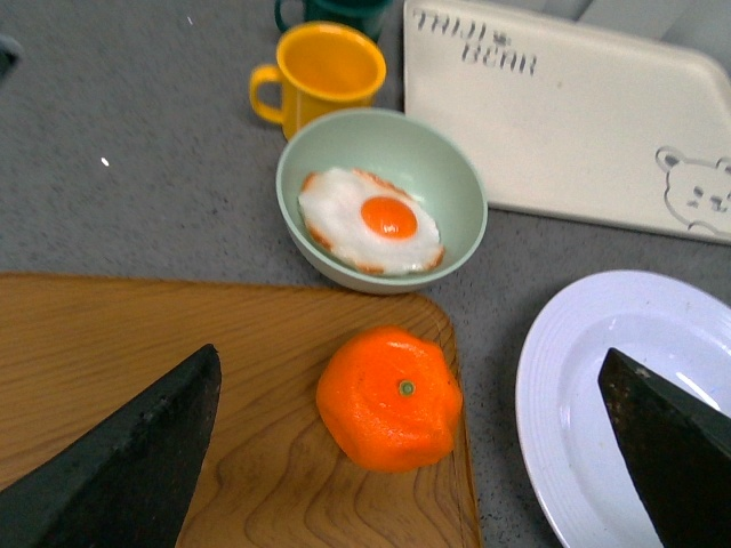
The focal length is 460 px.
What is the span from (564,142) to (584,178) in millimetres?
42

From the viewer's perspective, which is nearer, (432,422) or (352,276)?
(432,422)

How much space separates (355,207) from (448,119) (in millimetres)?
156

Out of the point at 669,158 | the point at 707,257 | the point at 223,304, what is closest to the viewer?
the point at 223,304

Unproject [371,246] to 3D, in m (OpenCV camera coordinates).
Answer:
(0.005, -0.022, 0.294)

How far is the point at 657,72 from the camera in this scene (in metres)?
0.507

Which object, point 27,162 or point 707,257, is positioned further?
point 707,257

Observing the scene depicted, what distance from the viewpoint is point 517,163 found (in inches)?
15.61

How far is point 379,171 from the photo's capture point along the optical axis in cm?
33.2

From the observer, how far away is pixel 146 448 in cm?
7.2

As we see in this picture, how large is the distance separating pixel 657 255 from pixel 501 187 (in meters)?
0.145

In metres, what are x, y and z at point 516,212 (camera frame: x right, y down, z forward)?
(0.125, -0.056, 0.373)

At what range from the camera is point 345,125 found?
1.005ft

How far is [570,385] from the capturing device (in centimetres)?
29.0

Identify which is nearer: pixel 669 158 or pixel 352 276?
pixel 352 276

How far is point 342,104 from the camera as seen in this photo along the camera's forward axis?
0.989 feet

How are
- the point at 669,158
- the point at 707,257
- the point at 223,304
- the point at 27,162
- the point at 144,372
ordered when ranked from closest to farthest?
the point at 144,372 → the point at 223,304 → the point at 27,162 → the point at 707,257 → the point at 669,158

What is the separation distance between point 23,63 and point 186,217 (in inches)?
7.63

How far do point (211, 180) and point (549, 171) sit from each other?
284 mm

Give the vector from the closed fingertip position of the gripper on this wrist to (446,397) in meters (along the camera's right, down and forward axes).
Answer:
(0.028, 0.037, 0.115)

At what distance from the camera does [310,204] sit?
299mm

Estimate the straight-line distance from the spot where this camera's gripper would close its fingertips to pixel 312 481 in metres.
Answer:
0.167

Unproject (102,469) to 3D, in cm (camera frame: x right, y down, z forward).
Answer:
(-3.7, 2.7, 6.4)

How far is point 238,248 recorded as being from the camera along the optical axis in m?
0.306

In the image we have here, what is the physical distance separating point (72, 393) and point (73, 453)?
20.2cm

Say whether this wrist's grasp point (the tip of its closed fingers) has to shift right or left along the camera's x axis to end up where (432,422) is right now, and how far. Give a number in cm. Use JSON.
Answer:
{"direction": "right", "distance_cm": 2.1}

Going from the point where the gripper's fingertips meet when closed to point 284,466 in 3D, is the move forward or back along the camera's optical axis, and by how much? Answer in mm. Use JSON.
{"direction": "forward", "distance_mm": 137}
